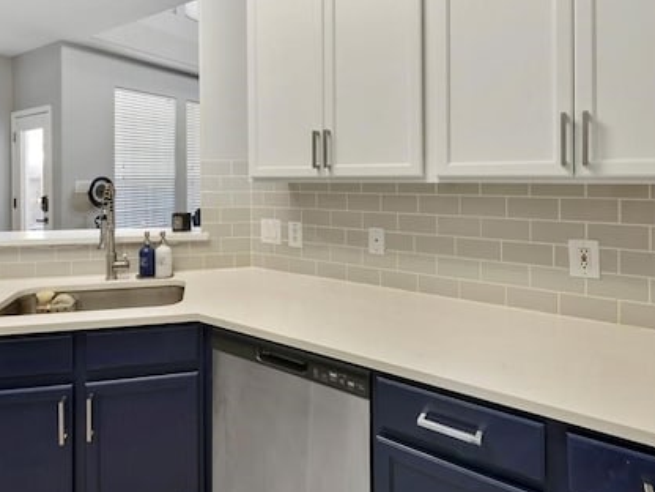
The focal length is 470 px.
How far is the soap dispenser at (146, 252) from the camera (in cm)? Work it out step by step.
Opposite edges: (148, 231), (146, 278)
Actual span ≈ 21.6 cm
Span in the image = √((148 - 146)² + (278 - 231)²) = 47 px
Distance from the camera = focal length · actual span / span in the image = 470 · 21.6 / 47 = 216.0 cm
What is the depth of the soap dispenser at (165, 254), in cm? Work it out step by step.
Opposite edges: (163, 230), (164, 278)
Actual span ≈ 21.9 cm
Span in the image = √((164 - 163)² + (278 - 230)²) = 48 px
Distance from the camera = focal length · actual span / span in the image = 470 · 21.9 / 48 = 214.4 cm
